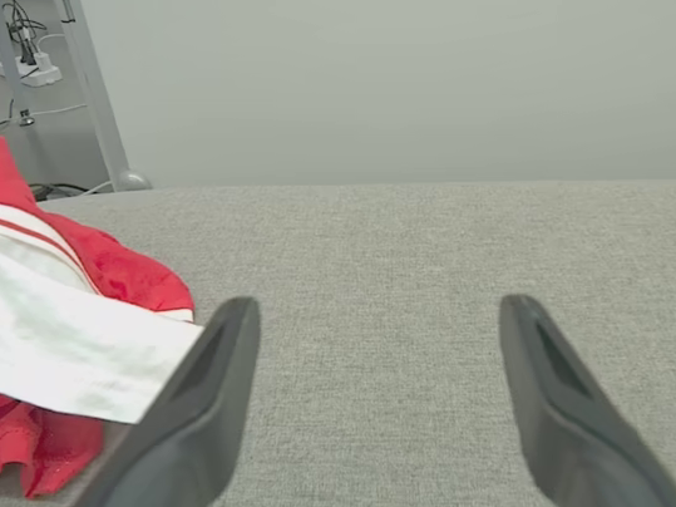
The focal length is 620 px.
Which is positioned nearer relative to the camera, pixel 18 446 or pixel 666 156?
pixel 18 446

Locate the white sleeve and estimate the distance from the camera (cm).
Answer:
(44,338), 24.0 cm

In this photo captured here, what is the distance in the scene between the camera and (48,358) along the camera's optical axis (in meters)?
0.24

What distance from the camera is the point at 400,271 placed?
354 millimetres

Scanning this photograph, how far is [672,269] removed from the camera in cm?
33.9

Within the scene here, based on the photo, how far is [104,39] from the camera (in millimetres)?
658

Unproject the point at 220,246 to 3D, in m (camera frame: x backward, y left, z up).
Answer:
(-0.392, 0.074, 0.004)

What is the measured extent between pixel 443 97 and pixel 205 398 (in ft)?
2.01

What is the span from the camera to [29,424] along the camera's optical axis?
24.2 cm

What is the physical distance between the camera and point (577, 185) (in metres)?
0.45

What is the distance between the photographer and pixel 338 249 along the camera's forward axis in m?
0.38

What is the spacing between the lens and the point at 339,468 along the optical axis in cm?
24.9

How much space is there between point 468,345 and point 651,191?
0.744ft

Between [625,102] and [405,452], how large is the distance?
0.52 m

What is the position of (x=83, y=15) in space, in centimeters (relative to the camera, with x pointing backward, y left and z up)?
(-64.5, 26.3, 24.6)

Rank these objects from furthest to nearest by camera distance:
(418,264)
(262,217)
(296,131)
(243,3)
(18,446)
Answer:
1. (296,131)
2. (243,3)
3. (262,217)
4. (418,264)
5. (18,446)

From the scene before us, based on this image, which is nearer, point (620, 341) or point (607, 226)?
point (620, 341)

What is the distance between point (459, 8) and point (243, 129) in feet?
0.87
